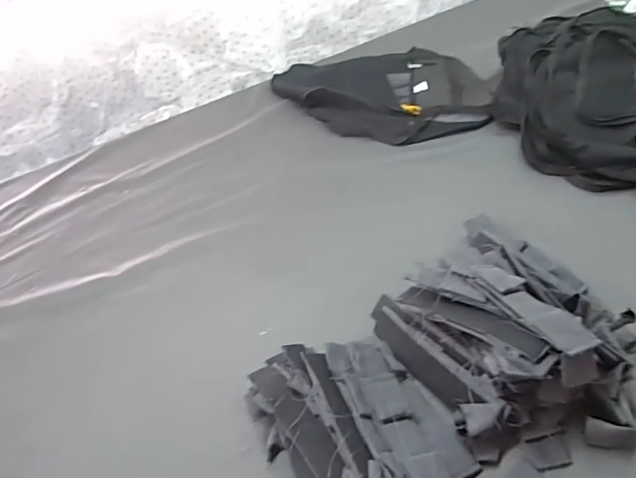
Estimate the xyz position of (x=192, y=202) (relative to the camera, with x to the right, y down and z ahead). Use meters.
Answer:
(-0.256, -0.075, 0.952)

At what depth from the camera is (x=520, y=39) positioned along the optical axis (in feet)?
3.852

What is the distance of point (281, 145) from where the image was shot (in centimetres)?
106.0

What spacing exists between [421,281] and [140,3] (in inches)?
79.50

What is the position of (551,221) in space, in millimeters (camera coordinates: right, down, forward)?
(425, -33, 870)

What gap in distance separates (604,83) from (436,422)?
0.822m

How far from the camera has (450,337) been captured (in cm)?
59.1

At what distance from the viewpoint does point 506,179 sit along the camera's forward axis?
93.1cm

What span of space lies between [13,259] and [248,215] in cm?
44.2

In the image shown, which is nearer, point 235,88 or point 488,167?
point 488,167

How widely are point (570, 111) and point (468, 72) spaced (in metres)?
0.421

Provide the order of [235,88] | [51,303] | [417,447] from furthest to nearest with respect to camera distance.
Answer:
[235,88] > [51,303] > [417,447]

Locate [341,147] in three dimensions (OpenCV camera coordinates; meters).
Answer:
(0.052, -0.203, 1.039)

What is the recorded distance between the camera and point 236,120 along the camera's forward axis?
1.152m

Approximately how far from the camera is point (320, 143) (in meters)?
1.058

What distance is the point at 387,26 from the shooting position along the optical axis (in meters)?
1.632

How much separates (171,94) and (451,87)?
2.857 ft

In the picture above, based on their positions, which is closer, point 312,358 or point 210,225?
point 312,358

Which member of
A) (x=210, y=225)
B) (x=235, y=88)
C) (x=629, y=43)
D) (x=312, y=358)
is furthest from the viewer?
(x=235, y=88)

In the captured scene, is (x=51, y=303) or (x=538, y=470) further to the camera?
(x=51, y=303)

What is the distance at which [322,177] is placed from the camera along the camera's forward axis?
3.206ft

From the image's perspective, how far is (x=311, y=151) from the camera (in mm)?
1041

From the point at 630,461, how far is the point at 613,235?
0.425 metres
